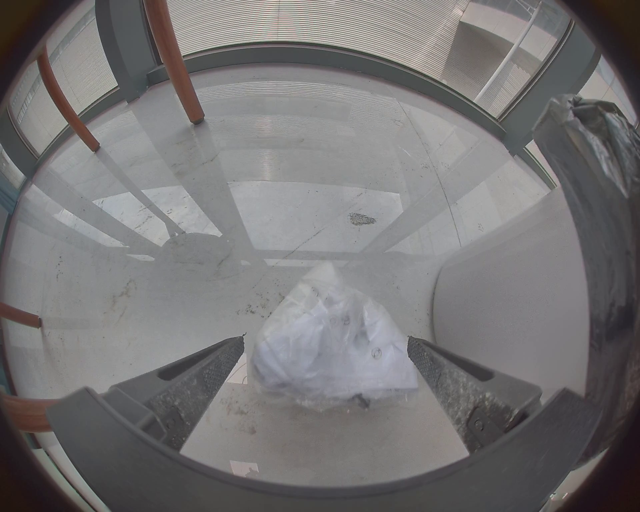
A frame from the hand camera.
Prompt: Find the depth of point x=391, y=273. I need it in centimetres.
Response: Looks like 18.7 cm.

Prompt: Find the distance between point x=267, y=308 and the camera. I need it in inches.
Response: Depth: 6.2 in.

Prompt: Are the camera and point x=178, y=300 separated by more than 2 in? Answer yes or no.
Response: yes

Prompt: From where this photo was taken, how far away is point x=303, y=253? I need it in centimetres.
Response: Looks like 17.9 cm.

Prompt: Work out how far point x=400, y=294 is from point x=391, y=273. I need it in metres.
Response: Close to 0.026 m.

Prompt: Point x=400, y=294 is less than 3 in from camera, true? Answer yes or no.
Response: no

